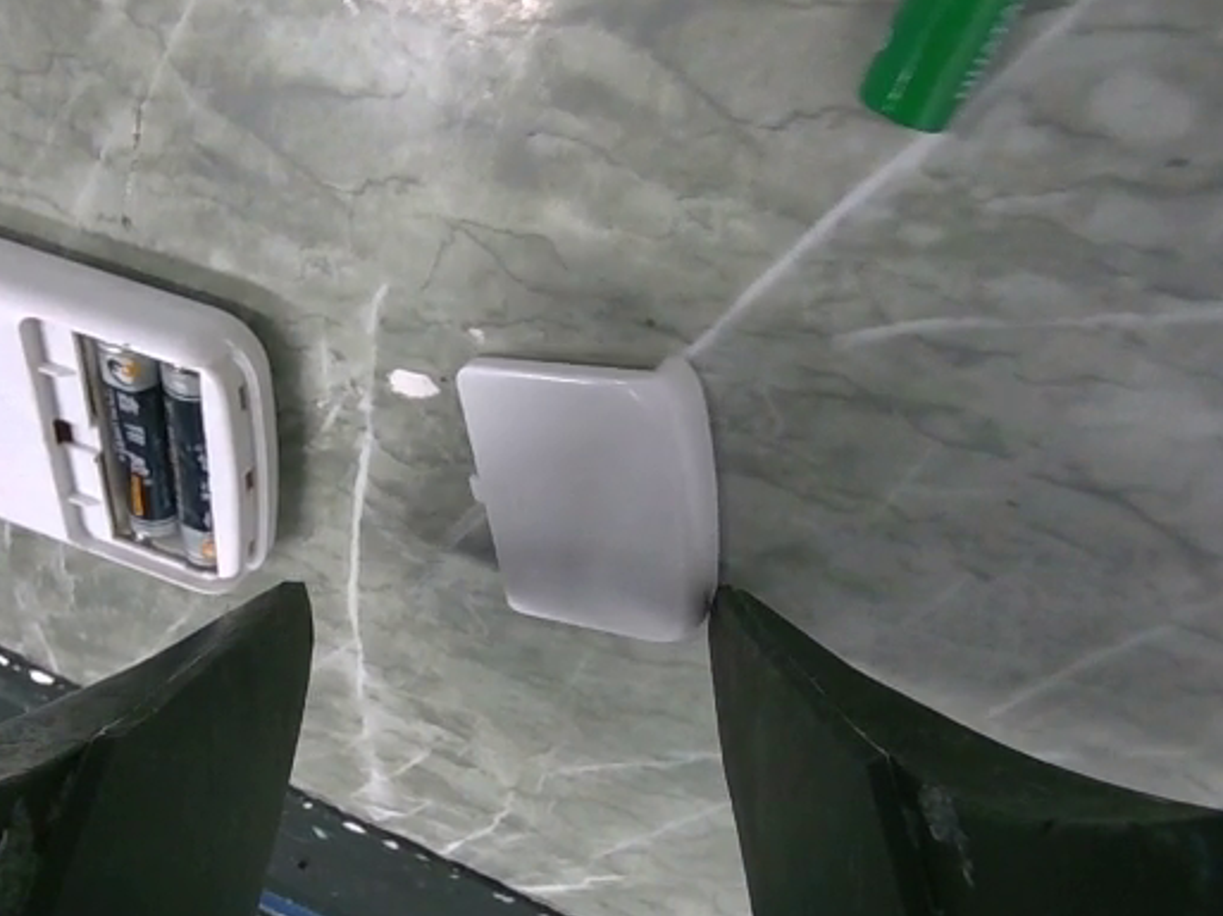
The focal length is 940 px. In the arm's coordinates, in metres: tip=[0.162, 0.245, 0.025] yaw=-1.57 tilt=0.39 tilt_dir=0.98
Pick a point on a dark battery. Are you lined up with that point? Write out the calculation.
Dark battery: pixel (132, 378)
Spot straight below the gripper: (523, 575)
Error right in the image: about -0.061 m
Error up in the image: about 0.031 m
Image right, in the arm's axes = (cos(yaw), sin(yaw)) = (cos(-1.57), sin(-1.57)) = (0.001, -1.000)
Image up, in the arm's axes = (-sin(yaw), cos(yaw)) = (1.000, 0.001)
Move = error right * image right + error up * image up = -0.061 * (0.001, -1.000) + 0.031 * (1.000, 0.001) = (0.031, 0.061) m
Goal = tip + move = (0.162, 0.245) + (0.031, 0.061) = (0.193, 0.306) m
Distance to move = sqrt(0.031^2 + 0.061^2) = 0.068 m
Lined up (within 0.02 m)? 0.068 >= 0.02, so no
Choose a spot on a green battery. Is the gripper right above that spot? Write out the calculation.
Green battery: pixel (964, 1)
Spot straight below the gripper: (523, 575)
Error right in the image: about 0.047 m
Error up in the image: about 0.089 m
Image right, in the arm's axes = (cos(yaw), sin(yaw)) = (cos(-1.57), sin(-1.57)) = (0.001, -1.000)
Image up, in the arm's axes = (-sin(yaw), cos(yaw)) = (1.000, 0.001)
Move = error right * image right + error up * image up = 0.047 * (0.001, -1.000) + 0.089 * (1.000, 0.001) = (0.089, -0.047) m
Goal = tip + move = (0.162, 0.245) + (0.089, -0.047) = (0.251, 0.198) m
Distance to move = sqrt(0.089^2 + (-0.047)^2) = 0.101 m
Lined up (within 0.02 m)? 0.101 >= 0.02, so no
